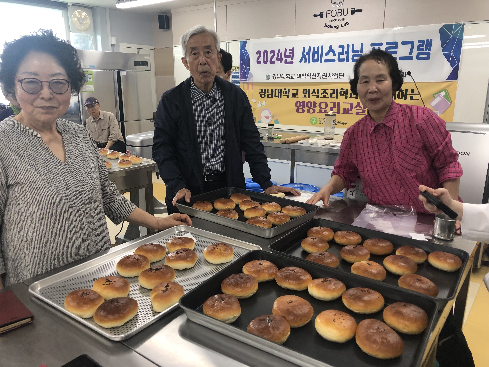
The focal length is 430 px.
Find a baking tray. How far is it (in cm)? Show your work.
Location: (136, 292)
Edges: (42, 300), (259, 247)
Size in the image = √((259 - 42)² + (300 - 247)²) = 223 px
Actual size ≈ 55.3 cm
Distance from the camera = focal length × actual size / size in the image = 430 × 55.3 / 223 = 106.6 cm
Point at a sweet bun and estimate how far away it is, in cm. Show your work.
Location: (378, 339)
Edges: (356, 327), (402, 353)
Size in the image = √((402 - 356)² + (353 - 327)²) = 53 px
Actual size ≈ 10.2 cm
Distance from the camera = focal length × actual size / size in the image = 430 × 10.2 / 53 = 82.8 cm
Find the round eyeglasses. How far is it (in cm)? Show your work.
Location: (38, 85)
Edges: (17, 81), (69, 86)
Size in the image = √((69 - 17)² + (86 - 81)²) = 52 px
Actual size ≈ 13.9 cm
Distance from the camera = focal length × actual size / size in the image = 430 × 13.9 / 52 = 114.9 cm
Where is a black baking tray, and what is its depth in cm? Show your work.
Location: (397, 241)
Edges: (279, 239), (462, 274)
Size in the image = √((462 - 279)² + (274 - 239)²) = 186 px
Actual size ≈ 51.7 cm
Distance from the camera = focal length × actual size / size in the image = 430 × 51.7 / 186 = 119.5 cm
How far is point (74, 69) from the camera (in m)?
1.244
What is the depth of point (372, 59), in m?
1.563
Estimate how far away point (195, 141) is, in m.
1.752
